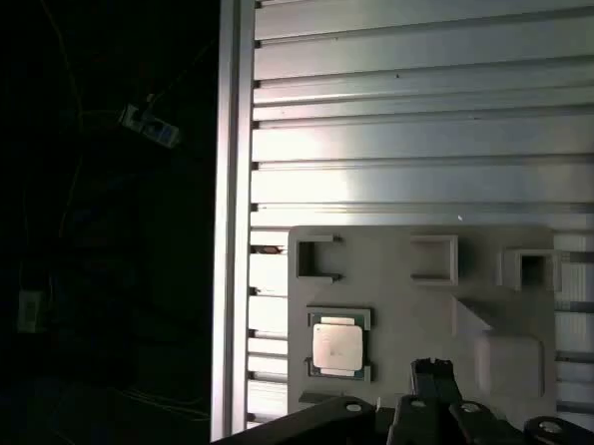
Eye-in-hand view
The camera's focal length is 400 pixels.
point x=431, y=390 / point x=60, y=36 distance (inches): 70.1
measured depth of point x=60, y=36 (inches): 57.3
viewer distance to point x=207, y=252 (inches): 49.8
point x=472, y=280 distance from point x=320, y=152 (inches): 6.8
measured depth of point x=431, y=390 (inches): 4.7
